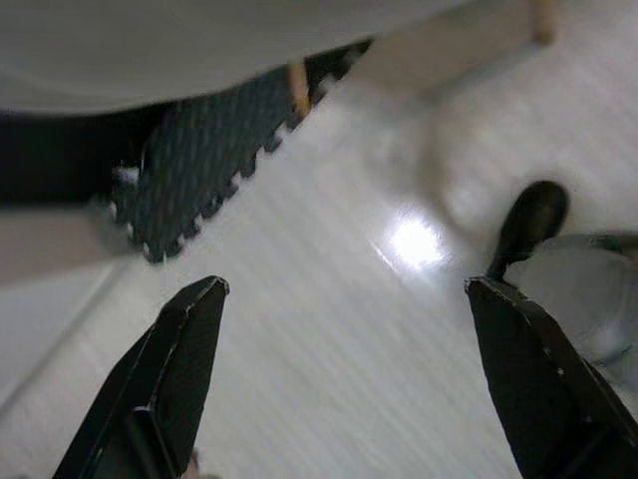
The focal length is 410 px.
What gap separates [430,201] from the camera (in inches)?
25.90

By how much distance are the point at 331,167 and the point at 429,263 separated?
0.761 ft

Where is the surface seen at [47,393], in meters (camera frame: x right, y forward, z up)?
(-0.622, 0.912, -0.350)

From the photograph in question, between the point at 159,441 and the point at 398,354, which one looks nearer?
the point at 159,441

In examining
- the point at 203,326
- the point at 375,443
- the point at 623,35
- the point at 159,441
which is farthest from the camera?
the point at 375,443

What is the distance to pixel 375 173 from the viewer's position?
68.2 centimetres

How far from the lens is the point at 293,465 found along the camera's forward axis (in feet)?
2.506

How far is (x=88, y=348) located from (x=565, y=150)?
0.989 meters

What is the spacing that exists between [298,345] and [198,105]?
47.1 centimetres

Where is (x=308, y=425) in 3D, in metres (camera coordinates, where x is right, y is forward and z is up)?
(-0.026, 0.750, -0.345)

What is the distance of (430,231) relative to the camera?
662 millimetres

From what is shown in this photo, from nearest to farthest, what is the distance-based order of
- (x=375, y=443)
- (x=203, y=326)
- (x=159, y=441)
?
(x=159, y=441) → (x=203, y=326) → (x=375, y=443)

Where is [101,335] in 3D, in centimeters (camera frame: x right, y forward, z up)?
(-47.8, 87.2, -20.9)

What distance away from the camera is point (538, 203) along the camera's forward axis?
1.964 ft

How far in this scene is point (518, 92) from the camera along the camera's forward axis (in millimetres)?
607

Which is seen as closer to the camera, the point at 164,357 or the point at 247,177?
the point at 164,357

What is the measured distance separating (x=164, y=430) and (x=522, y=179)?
65.1 cm

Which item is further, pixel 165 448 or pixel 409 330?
pixel 409 330

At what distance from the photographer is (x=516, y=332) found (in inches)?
3.39

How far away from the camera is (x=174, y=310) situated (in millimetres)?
85

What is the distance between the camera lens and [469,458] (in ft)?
2.201

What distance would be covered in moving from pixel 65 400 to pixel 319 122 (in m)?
0.824

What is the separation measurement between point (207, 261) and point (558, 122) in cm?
63.7
